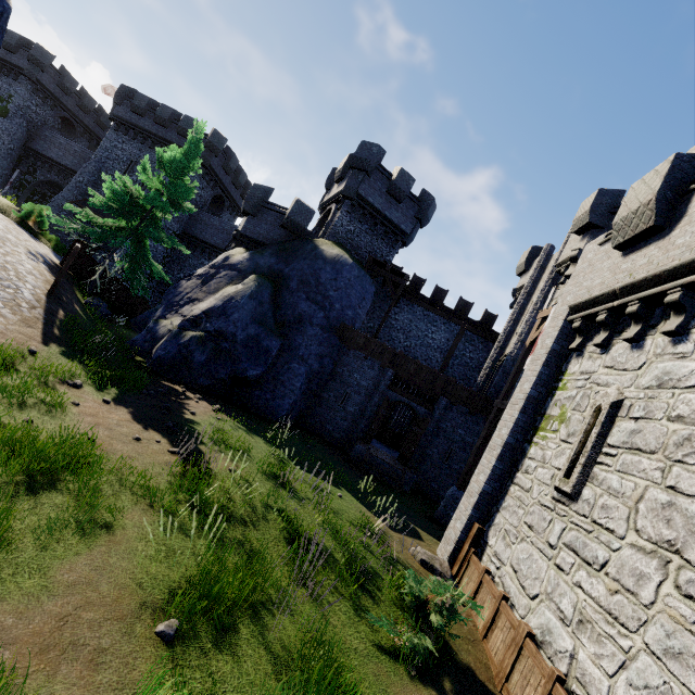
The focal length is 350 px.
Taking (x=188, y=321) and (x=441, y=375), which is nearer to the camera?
(x=188, y=321)

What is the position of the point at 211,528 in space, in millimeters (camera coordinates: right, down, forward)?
(-2471, 3278, 6301)

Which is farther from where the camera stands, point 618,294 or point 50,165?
point 50,165

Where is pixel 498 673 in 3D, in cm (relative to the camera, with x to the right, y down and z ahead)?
(271, 584, 622)

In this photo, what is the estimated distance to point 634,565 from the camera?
203 inches

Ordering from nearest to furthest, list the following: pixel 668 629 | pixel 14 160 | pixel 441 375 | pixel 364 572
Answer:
pixel 668 629
pixel 364 572
pixel 441 375
pixel 14 160

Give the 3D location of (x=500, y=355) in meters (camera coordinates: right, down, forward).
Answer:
(9.52, 0.51, 21.69)

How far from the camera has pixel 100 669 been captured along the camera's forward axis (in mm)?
3326

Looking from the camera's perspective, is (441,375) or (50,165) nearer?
(441,375)

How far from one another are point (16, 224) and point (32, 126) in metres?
28.9

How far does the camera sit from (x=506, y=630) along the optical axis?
6.66 m

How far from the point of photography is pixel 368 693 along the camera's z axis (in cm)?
463

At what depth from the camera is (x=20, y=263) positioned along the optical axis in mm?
12758

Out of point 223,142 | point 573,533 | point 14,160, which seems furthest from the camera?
point 14,160

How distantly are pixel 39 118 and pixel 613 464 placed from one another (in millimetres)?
53920

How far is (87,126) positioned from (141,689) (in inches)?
2145

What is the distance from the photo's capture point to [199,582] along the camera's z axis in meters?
4.64

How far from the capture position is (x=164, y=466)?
24.7ft

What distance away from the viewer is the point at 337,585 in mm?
6492

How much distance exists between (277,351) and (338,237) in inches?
395

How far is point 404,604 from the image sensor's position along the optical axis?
6.81 m

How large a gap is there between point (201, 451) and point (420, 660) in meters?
6.33

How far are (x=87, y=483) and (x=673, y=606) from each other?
28.3 feet
